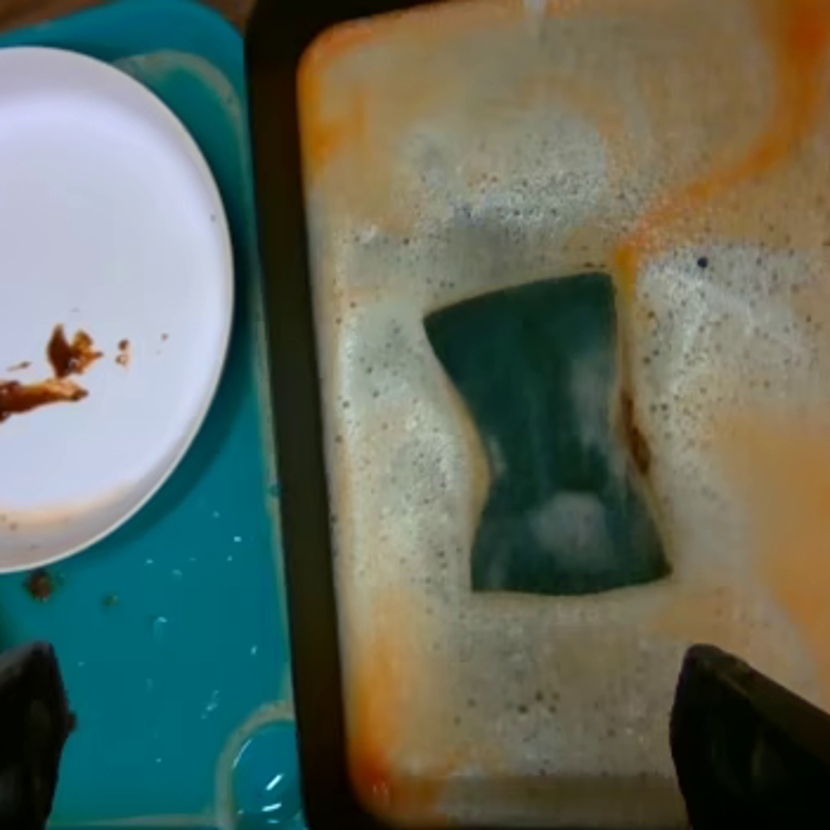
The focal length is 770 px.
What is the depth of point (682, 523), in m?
0.222
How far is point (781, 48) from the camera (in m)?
0.226
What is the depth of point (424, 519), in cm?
23.9
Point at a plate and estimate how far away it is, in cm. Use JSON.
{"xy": [10, 237], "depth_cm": 29.0}
